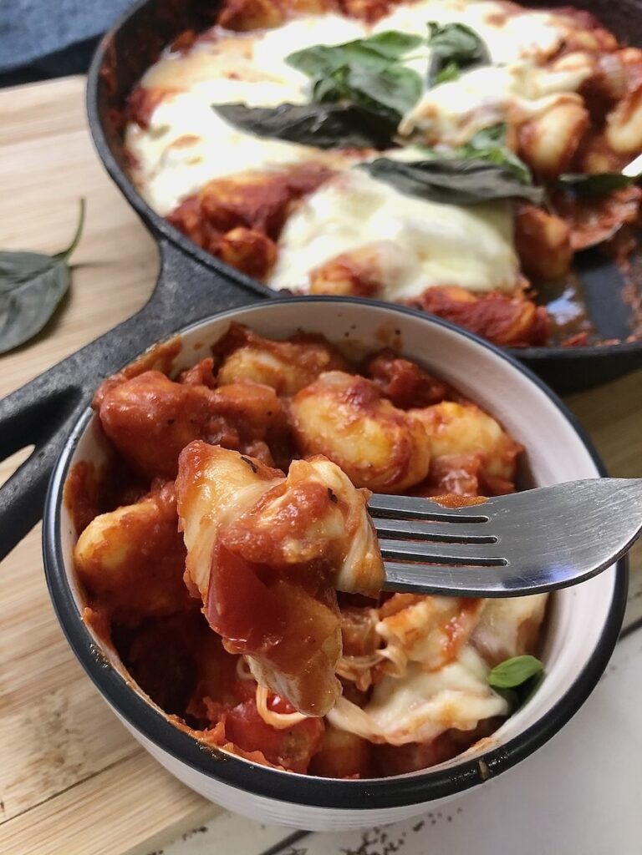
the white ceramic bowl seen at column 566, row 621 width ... 0.132 metres
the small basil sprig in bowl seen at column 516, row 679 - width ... 0.013 metres
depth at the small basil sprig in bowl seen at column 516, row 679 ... 0.280 metres
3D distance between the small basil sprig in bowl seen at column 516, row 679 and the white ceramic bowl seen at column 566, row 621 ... 0.023 metres
